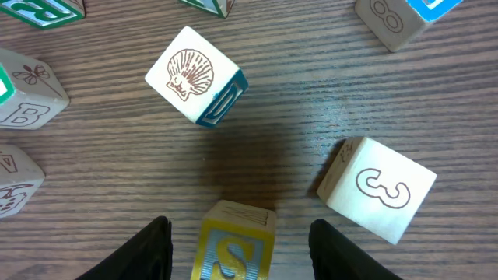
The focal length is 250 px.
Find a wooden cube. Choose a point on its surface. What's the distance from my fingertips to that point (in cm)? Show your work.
Where the fingertips would meet: at (246, 231), depth ≈ 9.5 cm
Wooden cube: at (374, 187), depth ≈ 9.5 cm
Forward = object depth - fingertip depth = 9.5 - 9.5 = 0.0 cm
Right of the fingertips ≈ 4.9 cm
Down from the fingertips ≈ -1.6 cm
Distance = √(forward² + right² + down²) = √(0.0² + 4.9² + (-1.6)²) = 5.2 cm
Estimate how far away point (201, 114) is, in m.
0.106
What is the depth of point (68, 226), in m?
0.146
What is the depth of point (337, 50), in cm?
12.9
